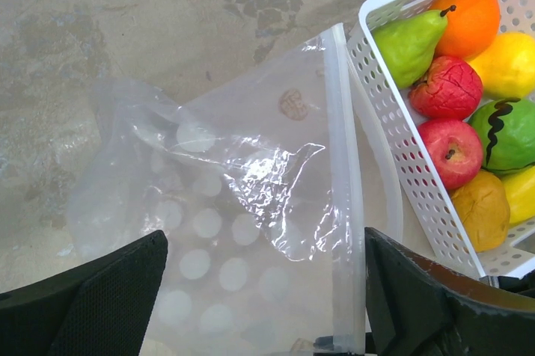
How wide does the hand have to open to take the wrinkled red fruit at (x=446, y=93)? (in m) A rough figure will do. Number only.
0.06
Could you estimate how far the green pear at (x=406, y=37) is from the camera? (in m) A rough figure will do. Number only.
0.30
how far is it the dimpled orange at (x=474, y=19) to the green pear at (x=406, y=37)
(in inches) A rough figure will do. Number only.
3
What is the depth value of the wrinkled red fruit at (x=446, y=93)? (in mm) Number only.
320
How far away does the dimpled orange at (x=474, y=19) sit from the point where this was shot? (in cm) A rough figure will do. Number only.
32
